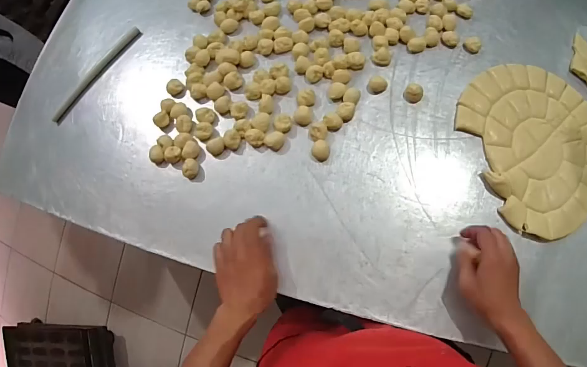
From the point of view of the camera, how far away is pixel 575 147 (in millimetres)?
553

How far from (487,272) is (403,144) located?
251 mm

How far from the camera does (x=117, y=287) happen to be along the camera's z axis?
59.98 inches

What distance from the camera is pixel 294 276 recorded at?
1.925ft

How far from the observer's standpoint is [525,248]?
0.543m

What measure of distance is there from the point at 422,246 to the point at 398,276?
0.196 ft

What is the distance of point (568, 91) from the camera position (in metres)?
0.585

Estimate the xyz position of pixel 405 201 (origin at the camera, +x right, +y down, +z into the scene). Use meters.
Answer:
(0.176, 0.027, 0.591)

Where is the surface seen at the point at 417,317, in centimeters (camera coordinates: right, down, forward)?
(19.0, 20.5, 54.4)

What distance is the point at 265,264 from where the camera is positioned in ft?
1.800

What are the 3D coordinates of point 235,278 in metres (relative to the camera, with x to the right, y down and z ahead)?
(-0.085, 0.134, 0.538)

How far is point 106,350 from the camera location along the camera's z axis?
135.8 cm

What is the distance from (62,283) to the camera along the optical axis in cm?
157.1

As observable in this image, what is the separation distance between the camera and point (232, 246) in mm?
560
